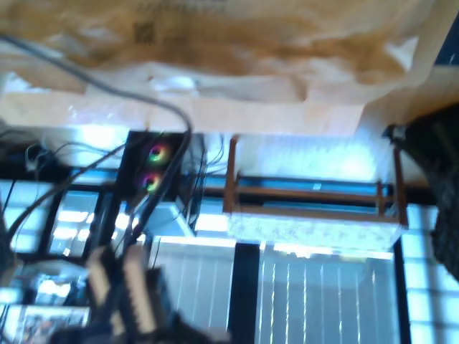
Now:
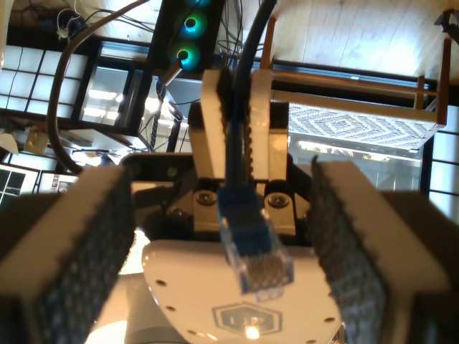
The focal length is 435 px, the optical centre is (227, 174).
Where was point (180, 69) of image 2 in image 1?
[147, 195]
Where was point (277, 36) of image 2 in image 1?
[239, 155]
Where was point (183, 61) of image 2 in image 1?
[149, 188]
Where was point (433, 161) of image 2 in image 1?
[405, 259]
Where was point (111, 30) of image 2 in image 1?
[80, 160]
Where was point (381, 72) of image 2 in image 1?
[340, 181]
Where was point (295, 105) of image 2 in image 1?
[263, 218]
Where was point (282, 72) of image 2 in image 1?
[246, 188]
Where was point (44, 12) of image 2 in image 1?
[12, 147]
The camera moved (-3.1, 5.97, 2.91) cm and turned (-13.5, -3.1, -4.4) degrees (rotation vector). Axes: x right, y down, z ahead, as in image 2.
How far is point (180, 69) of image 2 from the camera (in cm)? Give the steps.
Match in image 1: (147, 195)
Lens distortion: small
With the camera's turn undone = (147, 195) rotated by (13.5, 3.1, 4.4) degrees = (173, 86)
Shift in y = 86 - 69 = 17 px
Pixels from centre = 86 - 174 = -88 px
Depth = (focal length * move down - pixels from centre * move ahead) / shift = (435 * 5.97 - (-88) * 2.91) / 17 = (2596.95 - (-256.08)) / 17 = 2853.03 / 17 = 167.8 cm
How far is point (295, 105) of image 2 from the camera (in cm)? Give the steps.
Match in image 1: (263, 218)
Lens distortion: small
With the camera's turn undone = (263, 218) rotated by (13.5, 3.1, 4.4) degrees = (288, 119)
Shift in y = 119 - 105 = 14 px
Pixels from centre = 119 - 174 = -55 px
Depth = (focal length * move down - pixels from centre * move ahead) / shift = (435 * 5.97 - (-55) * 2.91) / 14 = (2596.95 - (-160.05)) / 14 = 2757 / 14 = 196.9 cm
